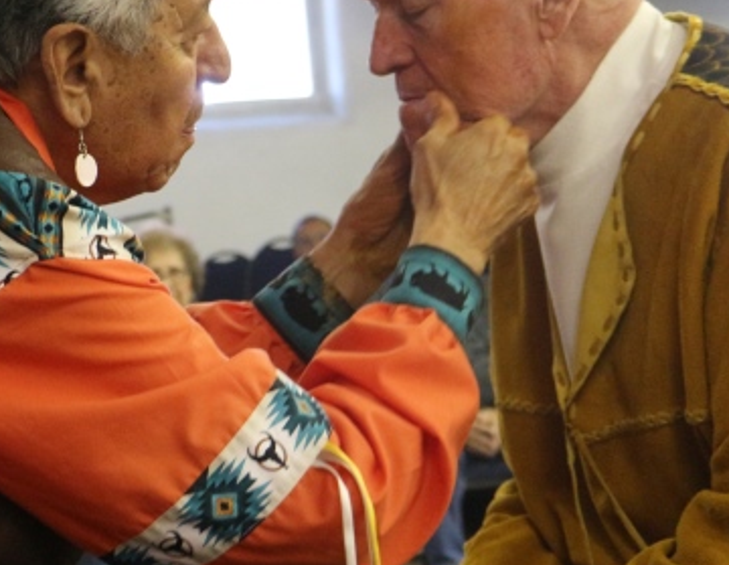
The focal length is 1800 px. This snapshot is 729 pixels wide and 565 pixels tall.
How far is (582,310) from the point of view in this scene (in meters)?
1.87

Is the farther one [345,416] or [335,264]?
[335,264]

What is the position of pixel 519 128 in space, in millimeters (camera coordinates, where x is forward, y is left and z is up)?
(1908, -163, 162)

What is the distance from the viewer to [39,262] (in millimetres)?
1433

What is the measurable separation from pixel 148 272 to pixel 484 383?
4.40 m

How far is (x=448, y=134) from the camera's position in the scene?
1856mm

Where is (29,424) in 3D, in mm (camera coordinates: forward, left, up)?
(1407, 264, -112)

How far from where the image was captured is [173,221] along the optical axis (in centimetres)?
1145

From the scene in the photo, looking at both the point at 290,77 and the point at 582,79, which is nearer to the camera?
the point at 582,79

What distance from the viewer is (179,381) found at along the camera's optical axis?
1.44 metres

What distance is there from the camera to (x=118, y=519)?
1440mm

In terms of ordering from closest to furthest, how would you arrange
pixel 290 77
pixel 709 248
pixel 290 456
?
pixel 290 456 < pixel 709 248 < pixel 290 77

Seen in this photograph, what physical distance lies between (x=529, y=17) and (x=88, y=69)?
523mm

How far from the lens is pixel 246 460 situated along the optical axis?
1.44 m

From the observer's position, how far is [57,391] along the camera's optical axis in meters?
1.43

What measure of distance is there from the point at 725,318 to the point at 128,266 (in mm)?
573

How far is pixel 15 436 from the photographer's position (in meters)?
1.40

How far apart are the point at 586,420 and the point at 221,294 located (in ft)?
21.4

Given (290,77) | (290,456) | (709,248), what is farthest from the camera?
(290,77)

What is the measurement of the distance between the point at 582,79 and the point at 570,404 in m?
0.34

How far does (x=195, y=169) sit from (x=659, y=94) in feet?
32.5

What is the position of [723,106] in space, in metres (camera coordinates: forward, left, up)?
(1.76, -0.35, 0.17)
